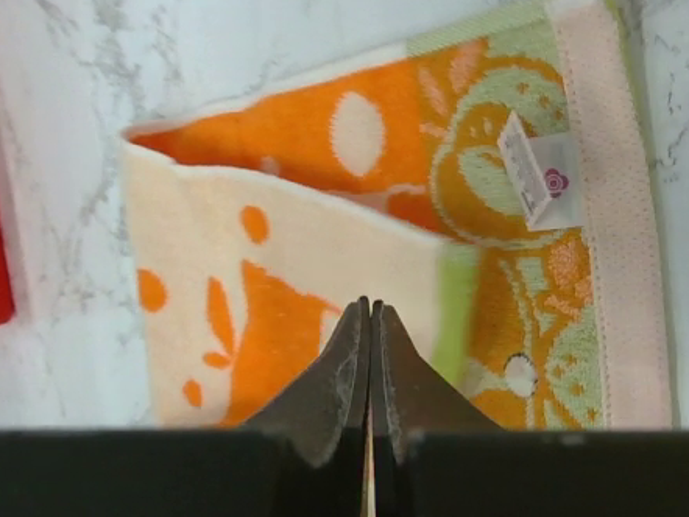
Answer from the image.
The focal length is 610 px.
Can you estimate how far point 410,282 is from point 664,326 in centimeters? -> 8.7 centimeters.
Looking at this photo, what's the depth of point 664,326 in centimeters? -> 18.0 centimeters.
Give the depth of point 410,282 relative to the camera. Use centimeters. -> 22.7 centimeters.
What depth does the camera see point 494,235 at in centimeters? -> 20.9 centimeters.
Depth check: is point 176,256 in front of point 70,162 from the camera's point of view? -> Yes.
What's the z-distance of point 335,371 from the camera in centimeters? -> 10.1 centimeters.
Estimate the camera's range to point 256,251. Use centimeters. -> 28.4 centimeters.
